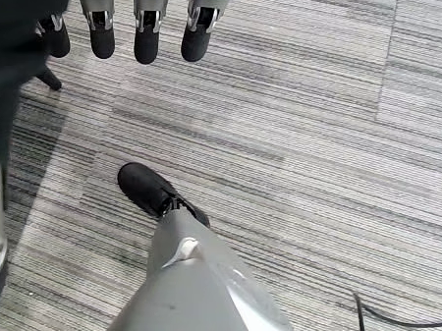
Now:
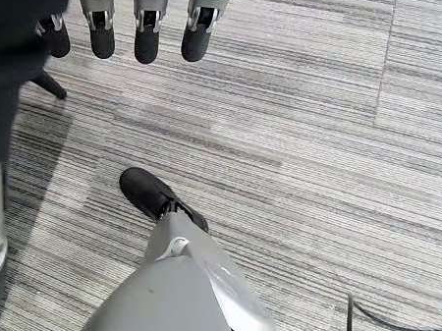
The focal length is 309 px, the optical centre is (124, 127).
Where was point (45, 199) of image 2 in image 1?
[38, 196]
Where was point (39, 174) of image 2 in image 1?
[32, 169]
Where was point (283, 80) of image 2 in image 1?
[286, 73]
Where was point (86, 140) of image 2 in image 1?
[83, 134]
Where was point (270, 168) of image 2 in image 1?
[272, 163]
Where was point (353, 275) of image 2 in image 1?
[353, 270]
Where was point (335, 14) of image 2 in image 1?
[339, 8]
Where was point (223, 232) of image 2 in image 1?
[224, 228]
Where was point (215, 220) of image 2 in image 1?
[216, 216]
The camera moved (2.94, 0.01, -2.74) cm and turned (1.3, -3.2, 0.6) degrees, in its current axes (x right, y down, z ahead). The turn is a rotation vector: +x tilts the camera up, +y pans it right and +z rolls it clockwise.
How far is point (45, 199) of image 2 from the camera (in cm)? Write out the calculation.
Same point in image 1: (38, 196)
Lens distortion: small
Corrected for the turn = (38, 196) rotated by (-1.3, 3.2, -0.6) degrees = (57, 203)
Parallax in x = 57 - 45 = 12 px
Pixels from centre = 57 - 124 = -67 px
Depth = (focal length * move right - pixels from centre * move ahead) / parallax = (309 * 2.94 - (-67) * (-2.74)) / 12 = (908.46 - 183.58) / 12 = 724.88 / 12 = 60.4 cm
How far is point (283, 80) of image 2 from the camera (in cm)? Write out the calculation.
Same point in image 1: (286, 73)
Lens distortion: small
Corrected for the turn = (286, 73) rotated by (-1.3, 3.2, -0.6) degrees = (307, 77)
Parallax in x = 307 - 283 = 24 px
Pixels from centre = 307 - 124 = 183 px
Depth = (focal length * move right - pixels from centre * move ahead) / parallax = (309 * 2.94 - 183 * (-2.74)) / 24 = (908.46 - (-501.42)) / 24 = 1409.88 / 24 = 58.7 cm
